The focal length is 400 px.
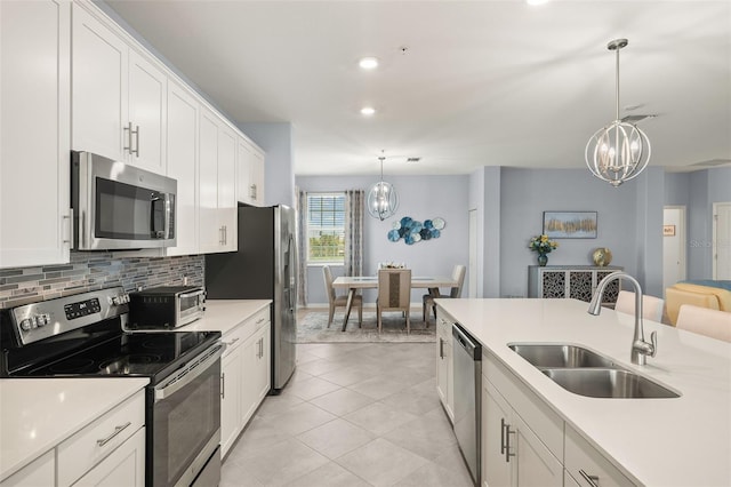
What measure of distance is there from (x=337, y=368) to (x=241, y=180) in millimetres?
2200

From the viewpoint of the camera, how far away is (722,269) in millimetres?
7375

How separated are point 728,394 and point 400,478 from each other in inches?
65.6

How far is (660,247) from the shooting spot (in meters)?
7.09

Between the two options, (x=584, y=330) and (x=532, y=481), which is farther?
(x=584, y=330)

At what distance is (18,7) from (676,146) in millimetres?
6772

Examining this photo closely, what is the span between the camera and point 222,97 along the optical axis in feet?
11.7

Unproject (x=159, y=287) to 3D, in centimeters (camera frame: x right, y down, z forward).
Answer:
(-131, 28, 255)

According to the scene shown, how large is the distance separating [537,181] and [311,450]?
6.55 meters

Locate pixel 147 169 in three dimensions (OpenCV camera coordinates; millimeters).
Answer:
(-1113, -377, 2055)

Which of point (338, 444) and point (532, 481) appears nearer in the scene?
point (532, 481)

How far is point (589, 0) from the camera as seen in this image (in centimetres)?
211

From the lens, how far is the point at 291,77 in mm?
3111

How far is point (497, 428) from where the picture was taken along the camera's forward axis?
1862mm

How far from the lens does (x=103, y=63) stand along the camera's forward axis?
5.53 feet

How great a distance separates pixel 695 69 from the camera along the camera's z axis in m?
2.97

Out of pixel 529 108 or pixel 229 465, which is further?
pixel 529 108

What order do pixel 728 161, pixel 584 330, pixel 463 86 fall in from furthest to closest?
pixel 728 161, pixel 463 86, pixel 584 330

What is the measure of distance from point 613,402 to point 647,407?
0.09m

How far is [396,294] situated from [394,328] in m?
0.66

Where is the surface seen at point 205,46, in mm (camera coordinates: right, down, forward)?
(-1050, -1289, 2629)

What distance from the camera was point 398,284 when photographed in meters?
5.86

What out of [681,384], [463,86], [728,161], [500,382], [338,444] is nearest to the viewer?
[681,384]
